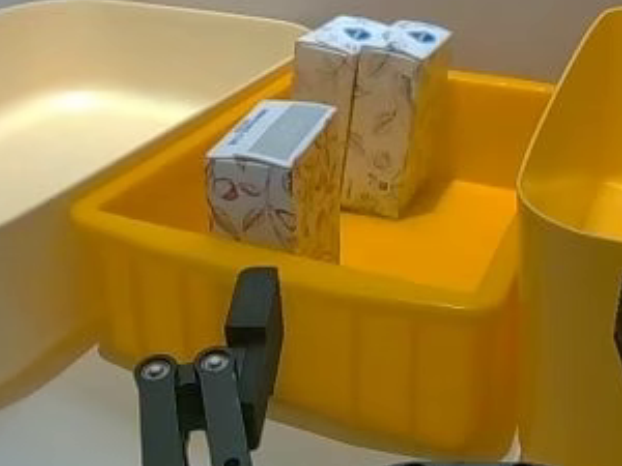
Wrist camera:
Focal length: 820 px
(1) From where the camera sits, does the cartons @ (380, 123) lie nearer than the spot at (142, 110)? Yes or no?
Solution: yes
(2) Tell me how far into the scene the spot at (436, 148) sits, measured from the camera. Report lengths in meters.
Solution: 0.496 meters
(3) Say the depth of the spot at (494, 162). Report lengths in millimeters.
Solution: 490 millimeters
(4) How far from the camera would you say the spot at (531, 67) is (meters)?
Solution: 0.497 meters
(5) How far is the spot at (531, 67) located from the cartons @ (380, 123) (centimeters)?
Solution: 12.7 centimeters
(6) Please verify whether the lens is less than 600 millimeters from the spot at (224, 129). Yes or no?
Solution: yes
